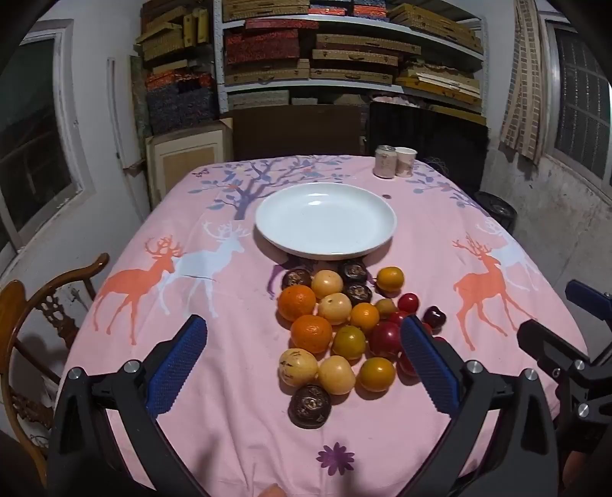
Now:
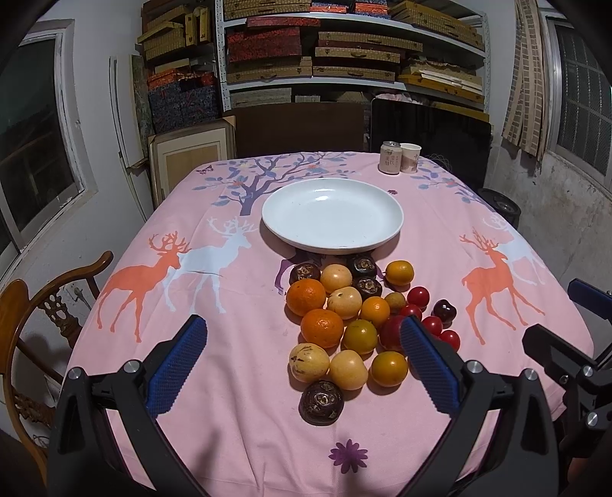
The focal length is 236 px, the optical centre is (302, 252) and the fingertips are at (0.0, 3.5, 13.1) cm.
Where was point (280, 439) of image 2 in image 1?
[269, 441]
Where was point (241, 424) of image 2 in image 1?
[232, 426]
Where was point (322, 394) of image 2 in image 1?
[310, 398]
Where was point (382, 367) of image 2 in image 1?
[370, 373]
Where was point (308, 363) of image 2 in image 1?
[296, 368]
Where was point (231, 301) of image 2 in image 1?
[224, 305]
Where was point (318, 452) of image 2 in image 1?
[306, 454]
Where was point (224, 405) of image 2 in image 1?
[216, 407]
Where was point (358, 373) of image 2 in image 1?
[345, 378]
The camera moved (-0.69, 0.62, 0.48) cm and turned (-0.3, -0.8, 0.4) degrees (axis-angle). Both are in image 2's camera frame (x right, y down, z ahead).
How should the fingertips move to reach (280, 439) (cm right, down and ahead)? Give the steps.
Match in image 1: (269, 441)
Lens distortion: too large to triangulate
Depth by eye ≈ 16.0 cm
Right of the camera ≈ -2.0 cm
Down from the camera ≈ 16.7 cm
From the fingertips = (right, down, depth) - fingertips = (-2.0, 16.7, 16.0) - (0.0, 3.5, 13.1) = (-2.0, 13.2, 2.9) cm
Between the fingers? no
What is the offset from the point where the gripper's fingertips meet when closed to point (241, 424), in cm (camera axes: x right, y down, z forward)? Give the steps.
Match in image 1: (232, 426)
Lens distortion: too large to triangulate
Depth by eye ≈ 17.0 cm
Right of the camera ≈ -5.7 cm
Down from the camera ≈ 16.1 cm
From the fingertips = (right, down, depth) - fingertips = (-5.7, 16.1, 17.0) - (0.0, 3.5, 13.1) = (-5.7, 12.6, 3.9) cm
Between the fingers? no
